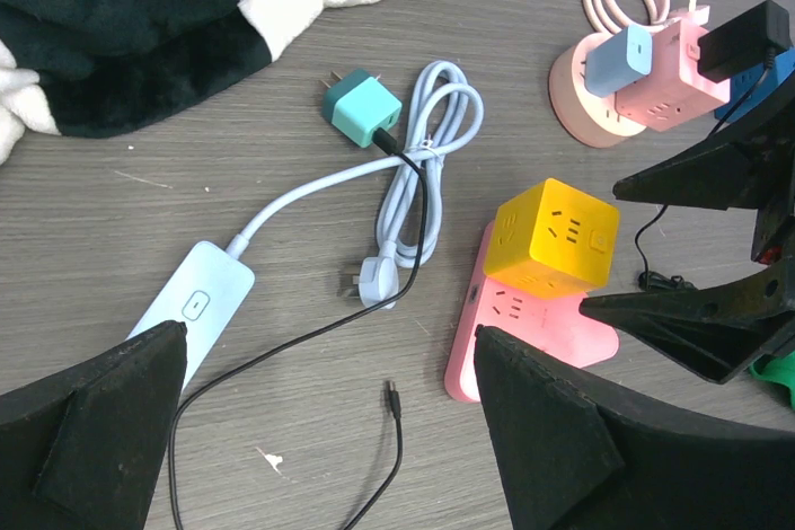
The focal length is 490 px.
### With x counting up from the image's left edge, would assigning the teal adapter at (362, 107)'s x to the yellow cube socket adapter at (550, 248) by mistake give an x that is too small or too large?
too small

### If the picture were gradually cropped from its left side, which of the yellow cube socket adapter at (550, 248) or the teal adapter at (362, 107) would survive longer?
the yellow cube socket adapter

